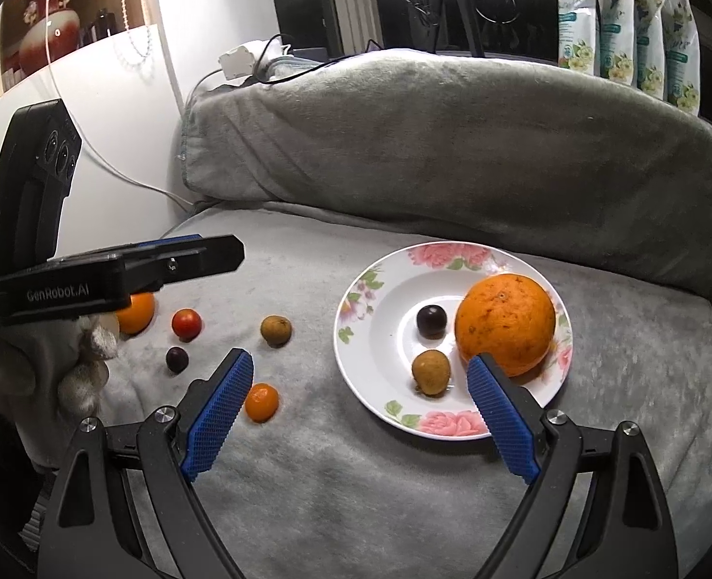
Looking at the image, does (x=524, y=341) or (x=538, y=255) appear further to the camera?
(x=538, y=255)

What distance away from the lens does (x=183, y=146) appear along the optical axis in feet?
1.30

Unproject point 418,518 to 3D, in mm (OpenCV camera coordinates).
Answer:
(36, 134, 134)

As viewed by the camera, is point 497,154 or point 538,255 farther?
point 538,255

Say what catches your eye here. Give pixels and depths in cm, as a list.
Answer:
- dark plum (431,321): 22.1 cm
- blanket-covered hump (453,152): 24.5 cm
- brown longan (431,372): 18.6 cm
- flowered plate (371,307): 24.0 cm

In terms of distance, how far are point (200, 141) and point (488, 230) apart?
0.46 m

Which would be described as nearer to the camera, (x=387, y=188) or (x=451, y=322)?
(x=451, y=322)

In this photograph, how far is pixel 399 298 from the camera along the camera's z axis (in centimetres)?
25.3

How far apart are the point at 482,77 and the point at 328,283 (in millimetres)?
247

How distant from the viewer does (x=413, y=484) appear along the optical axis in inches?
5.94

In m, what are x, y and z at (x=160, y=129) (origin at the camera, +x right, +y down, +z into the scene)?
(-0.343, -0.272, 0.382)

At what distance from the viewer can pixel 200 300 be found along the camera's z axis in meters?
0.31

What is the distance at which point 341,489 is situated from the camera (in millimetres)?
155

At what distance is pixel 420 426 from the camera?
15.7cm

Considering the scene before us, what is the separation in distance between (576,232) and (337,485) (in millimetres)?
308

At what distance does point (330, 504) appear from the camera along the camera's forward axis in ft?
0.48

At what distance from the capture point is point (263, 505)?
0.488ft

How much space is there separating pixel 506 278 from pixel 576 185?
0.14m
